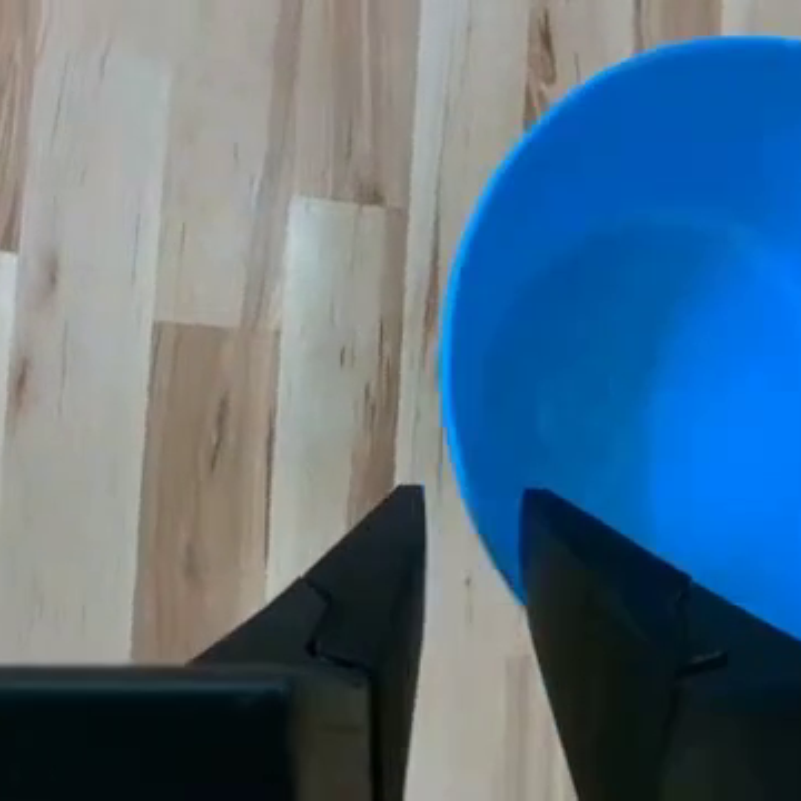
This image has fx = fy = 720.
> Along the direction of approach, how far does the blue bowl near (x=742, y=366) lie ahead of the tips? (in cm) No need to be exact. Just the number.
5
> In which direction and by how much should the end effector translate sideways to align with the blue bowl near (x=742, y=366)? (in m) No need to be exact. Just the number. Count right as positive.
+0.06
